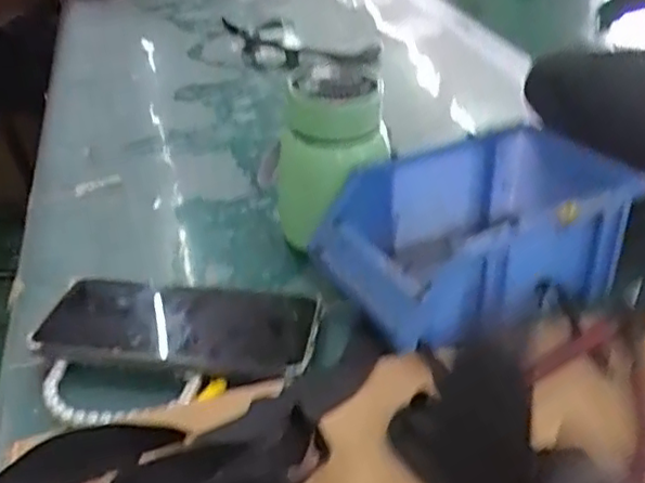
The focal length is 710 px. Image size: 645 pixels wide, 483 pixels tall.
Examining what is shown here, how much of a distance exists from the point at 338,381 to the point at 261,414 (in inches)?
2.03

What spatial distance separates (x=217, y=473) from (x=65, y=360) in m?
0.139

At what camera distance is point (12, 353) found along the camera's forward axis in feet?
1.379

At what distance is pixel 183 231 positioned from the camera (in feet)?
1.832

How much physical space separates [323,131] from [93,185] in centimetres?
25.2

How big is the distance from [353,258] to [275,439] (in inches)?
5.69

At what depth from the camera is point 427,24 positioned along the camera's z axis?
1.170 meters

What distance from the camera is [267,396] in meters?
0.374

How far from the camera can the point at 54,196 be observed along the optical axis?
611 mm

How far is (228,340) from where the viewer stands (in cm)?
40.8

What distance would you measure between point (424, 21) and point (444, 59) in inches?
4.40

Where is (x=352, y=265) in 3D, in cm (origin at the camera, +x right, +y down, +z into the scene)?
(1.9, 1.5, 44.0)

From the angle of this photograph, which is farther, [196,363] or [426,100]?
[426,100]

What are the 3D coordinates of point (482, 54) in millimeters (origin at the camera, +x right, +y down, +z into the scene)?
(295, -344, 1306)

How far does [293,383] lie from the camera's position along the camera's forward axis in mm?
381

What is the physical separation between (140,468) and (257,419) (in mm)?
60

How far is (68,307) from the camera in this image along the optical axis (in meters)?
0.432

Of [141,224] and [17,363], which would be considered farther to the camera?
[141,224]

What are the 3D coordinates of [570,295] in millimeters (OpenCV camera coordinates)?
(154, 33, 440)

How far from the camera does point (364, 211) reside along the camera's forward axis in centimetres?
47.2

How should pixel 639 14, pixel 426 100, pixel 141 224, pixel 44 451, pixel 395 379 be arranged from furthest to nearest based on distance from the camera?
pixel 639 14 → pixel 426 100 → pixel 141 224 → pixel 395 379 → pixel 44 451

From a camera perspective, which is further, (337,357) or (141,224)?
(141,224)

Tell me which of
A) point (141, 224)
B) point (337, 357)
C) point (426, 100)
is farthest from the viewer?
point (426, 100)
